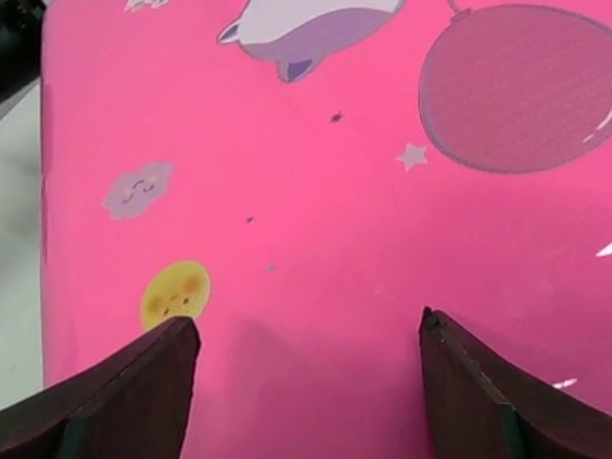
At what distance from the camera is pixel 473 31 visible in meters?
0.198

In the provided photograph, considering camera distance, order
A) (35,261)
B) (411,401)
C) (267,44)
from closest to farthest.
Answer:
(411,401) < (267,44) < (35,261)

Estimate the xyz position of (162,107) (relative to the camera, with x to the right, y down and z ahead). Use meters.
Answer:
(-0.058, -0.049, 0.248)

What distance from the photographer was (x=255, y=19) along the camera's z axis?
0.256 meters

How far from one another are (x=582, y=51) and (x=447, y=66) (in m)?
0.040

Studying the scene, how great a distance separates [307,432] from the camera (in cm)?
15.0

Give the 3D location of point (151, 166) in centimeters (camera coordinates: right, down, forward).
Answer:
(-5.8, -2.3, 22.9)

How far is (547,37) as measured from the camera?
0.184 meters

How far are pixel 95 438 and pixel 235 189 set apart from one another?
0.125 meters

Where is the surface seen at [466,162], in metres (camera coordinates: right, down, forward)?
(0.046, -0.019, 0.171)

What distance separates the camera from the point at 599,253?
14.3cm

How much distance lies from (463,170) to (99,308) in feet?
0.409

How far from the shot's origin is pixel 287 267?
0.581 feet

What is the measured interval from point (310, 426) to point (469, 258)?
0.059 m

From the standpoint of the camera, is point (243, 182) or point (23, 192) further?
point (23, 192)

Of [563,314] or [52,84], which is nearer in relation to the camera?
[563,314]

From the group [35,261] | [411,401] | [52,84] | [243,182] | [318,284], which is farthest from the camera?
[35,261]

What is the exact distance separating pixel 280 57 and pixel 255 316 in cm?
11.0

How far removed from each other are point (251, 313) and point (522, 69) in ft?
0.358

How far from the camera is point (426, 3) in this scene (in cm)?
21.5

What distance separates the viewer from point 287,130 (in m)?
0.209

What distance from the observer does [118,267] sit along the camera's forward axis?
208 millimetres

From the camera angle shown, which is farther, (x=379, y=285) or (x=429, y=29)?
(x=429, y=29)
